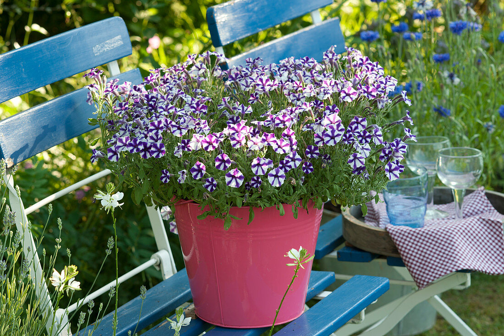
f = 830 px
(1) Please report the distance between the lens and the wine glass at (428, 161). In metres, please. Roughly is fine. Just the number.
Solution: 1.88
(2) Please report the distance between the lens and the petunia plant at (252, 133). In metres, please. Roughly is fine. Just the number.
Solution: 1.24
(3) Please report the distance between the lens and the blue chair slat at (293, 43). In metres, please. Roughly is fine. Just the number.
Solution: 1.92
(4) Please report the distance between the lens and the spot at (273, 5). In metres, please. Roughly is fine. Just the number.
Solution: 1.87
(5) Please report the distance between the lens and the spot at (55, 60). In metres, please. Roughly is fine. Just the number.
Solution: 1.51
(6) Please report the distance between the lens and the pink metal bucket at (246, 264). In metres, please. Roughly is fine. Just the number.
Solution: 1.34
